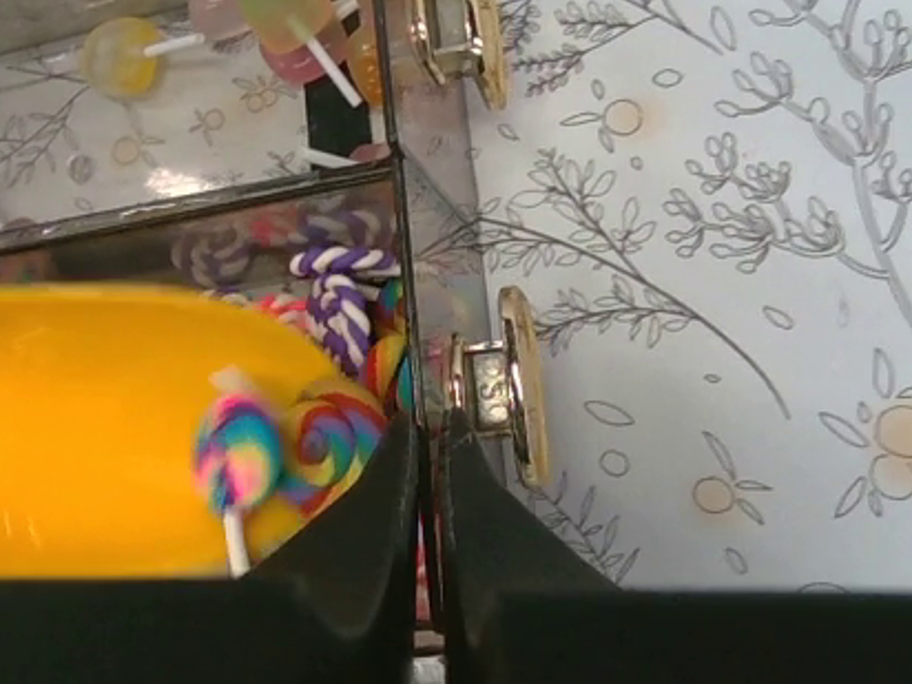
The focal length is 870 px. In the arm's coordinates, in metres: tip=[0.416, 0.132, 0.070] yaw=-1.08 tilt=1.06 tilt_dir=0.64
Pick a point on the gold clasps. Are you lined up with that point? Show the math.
Gold clasps: pixel (505, 410)
Spot straight below the gripper: (500, 440)
Error right in the image ≈ 0.011 m
Error up in the image ≈ 0.004 m
Image right, in the arm's axes = (cos(yaw), sin(yaw)) = (cos(-1.08), sin(-1.08)) = (0.471, -0.882)
Image up, in the arm's axes = (-sin(yaw), cos(yaw)) = (0.882, 0.471)
Move = error right · image right + error up · image up = 0.011 · (0.471, -0.882) + 0.004 · (0.882, 0.471) = (0.009, -0.008) m
Goal = tip + move = (0.416, 0.132) + (0.009, -0.008) = (0.425, 0.124) m
Distance to move = √(0.009² + (-0.008)²) = 0.012 m
Lined up (within 0.02 m)? 0.012 < 0.02, so yes
